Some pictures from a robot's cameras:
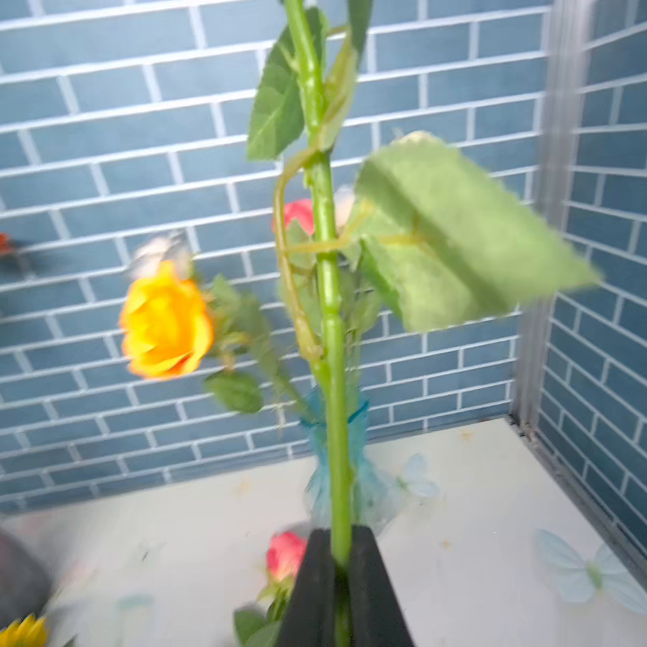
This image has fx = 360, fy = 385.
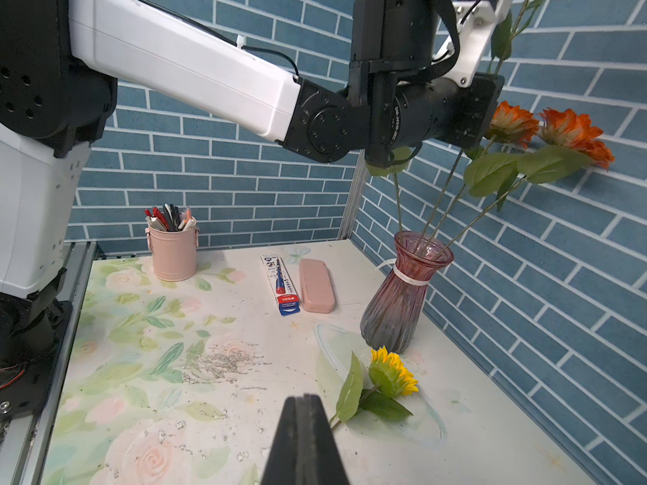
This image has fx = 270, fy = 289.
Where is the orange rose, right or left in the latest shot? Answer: right
